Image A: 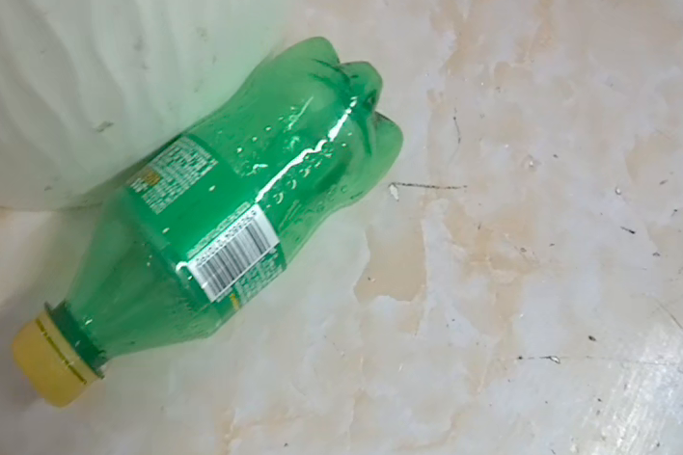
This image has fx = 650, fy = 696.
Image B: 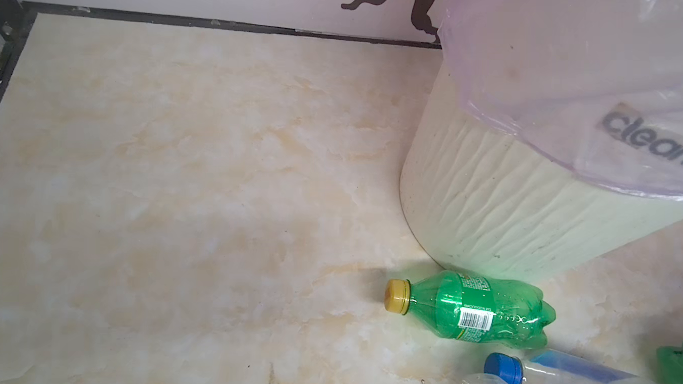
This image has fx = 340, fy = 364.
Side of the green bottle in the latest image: right.
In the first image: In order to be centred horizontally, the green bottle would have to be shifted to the right.
